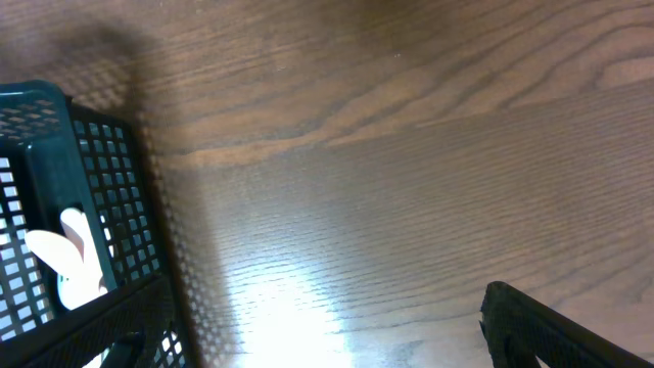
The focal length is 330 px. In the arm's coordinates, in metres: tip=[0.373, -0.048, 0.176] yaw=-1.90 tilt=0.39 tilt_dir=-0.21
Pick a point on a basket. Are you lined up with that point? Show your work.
Basket: pixel (80, 172)
Spot straight below the gripper: (335, 213)
Gap right in the picture ≈ -0.156 m
Gap up in the picture ≈ 0.034 m
Picture right, in the arm's axes = (cos(yaw), sin(yaw)) = (cos(-1.90), sin(-1.90)) = (-0.323, -0.946)
Picture up, in the arm's axes = (-sin(yaw), cos(yaw)) = (0.946, -0.323)
Move = gap right * picture right + gap up * picture up = -0.156 * (-0.323, -0.946) + 0.034 * (0.946, -0.323) = (0.083, 0.137) m
New position = tip + move = (0.373, -0.048) + (0.083, 0.137) = (0.456, 0.089) m
Distance to move = sqrt(0.083^2 + 0.137^2) = 0.160 m
Lined up (within 0.02 m)? 0.160 >= 0.02, so no
